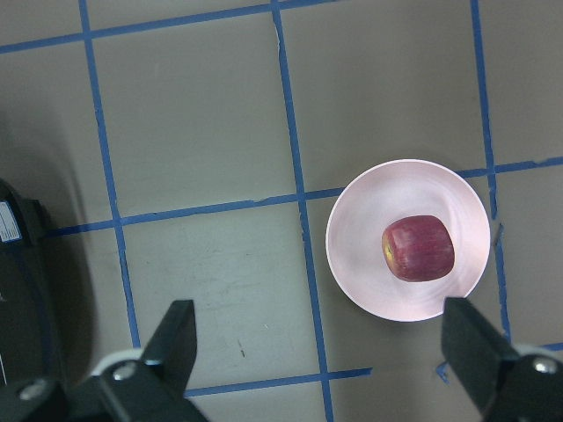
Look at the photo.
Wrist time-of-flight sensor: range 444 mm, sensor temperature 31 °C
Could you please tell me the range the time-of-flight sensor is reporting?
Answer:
444 mm
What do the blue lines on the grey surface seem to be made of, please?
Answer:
Adhesive tape
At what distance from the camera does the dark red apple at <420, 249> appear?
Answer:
The range from the camera to the dark red apple at <420, 249> is 44.3 cm.
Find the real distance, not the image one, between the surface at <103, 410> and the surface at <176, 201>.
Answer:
In the real scene, the surface at <103, 410> and the surface at <176, 201> are separated by 44.8 cm, point to point.
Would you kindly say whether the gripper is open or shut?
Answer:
Open
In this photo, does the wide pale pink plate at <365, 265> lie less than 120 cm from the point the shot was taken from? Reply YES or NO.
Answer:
YES
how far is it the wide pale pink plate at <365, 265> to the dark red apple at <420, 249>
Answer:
distance from the wide pale pink plate at <365, 265> to the dark red apple at <420, 249> is roughly 9.1 cm
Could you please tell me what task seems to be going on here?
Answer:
Picking up or placing an apple
